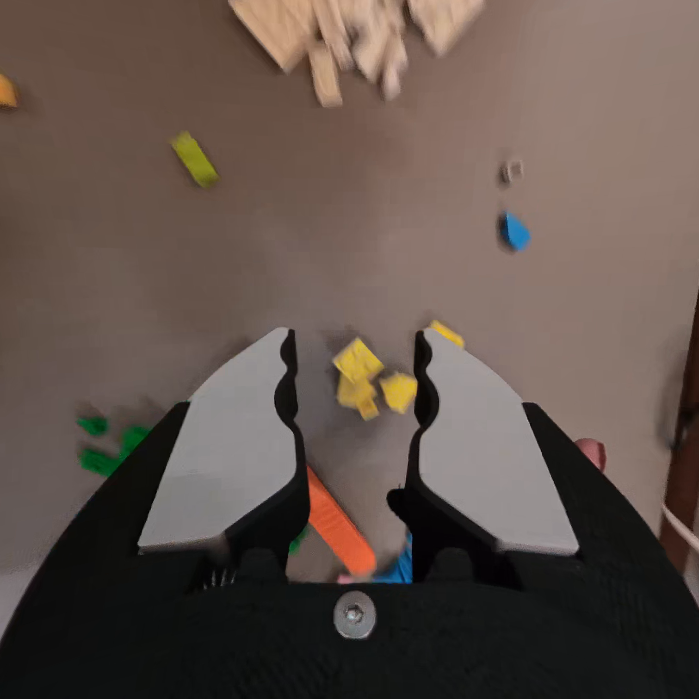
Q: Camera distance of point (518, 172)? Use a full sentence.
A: As far as I can tell, point (518, 172) is 15.5 cm from the camera.
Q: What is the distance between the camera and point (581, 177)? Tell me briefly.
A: Point (581, 177) is at a depth of 15.9 cm.
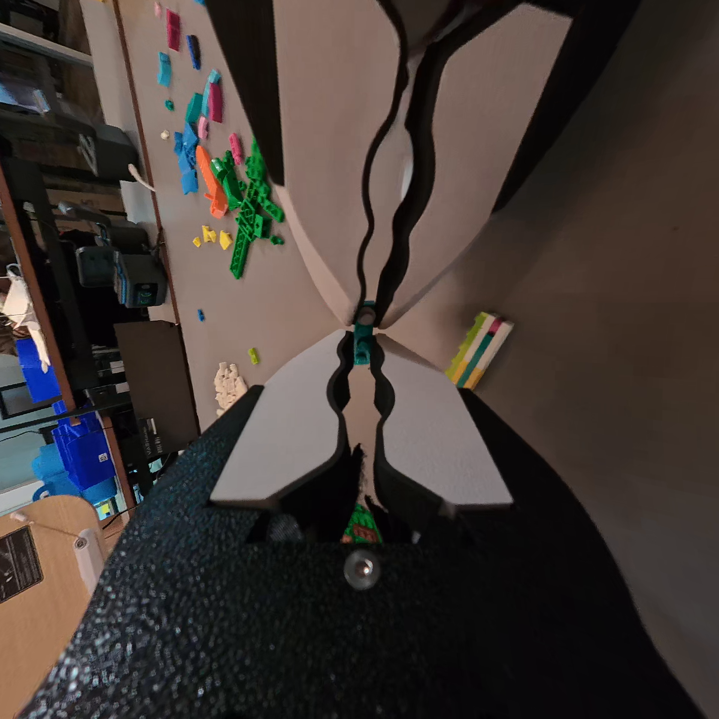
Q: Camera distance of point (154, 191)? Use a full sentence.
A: As far as I can tell, point (154, 191) is 42.0 cm from the camera.
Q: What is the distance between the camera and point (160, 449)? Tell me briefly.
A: Point (160, 449) is at a depth of 57.3 cm.
